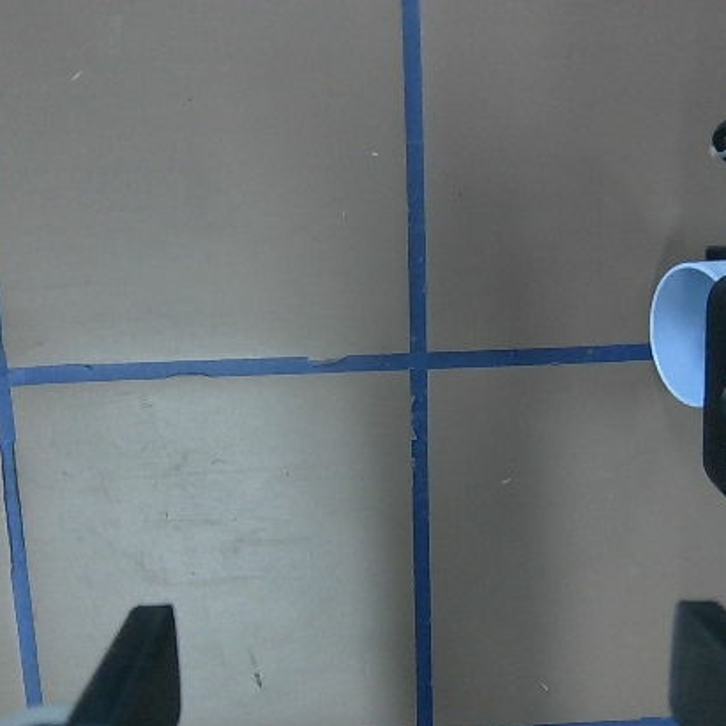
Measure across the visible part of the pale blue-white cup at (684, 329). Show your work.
Physical size ~ 7.2 cm
Opposite edges: (666, 385), (707, 262)
Apparent size = sqrt((707 - 666)**2 + (385 - 262)**2) = 130 px
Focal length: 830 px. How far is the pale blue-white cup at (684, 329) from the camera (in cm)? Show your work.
Distance from the camera = focal length * physical size / apparent size = 830 * 7.2 / 130 = 46.0 cm
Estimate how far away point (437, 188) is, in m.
0.46
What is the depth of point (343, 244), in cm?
46.3
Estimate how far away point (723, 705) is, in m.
0.12
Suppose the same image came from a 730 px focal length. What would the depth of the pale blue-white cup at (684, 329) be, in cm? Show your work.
Distance from the camera = focal length * physical size / apparent size = 730 * 7.2 / 130 = 40.4 cm
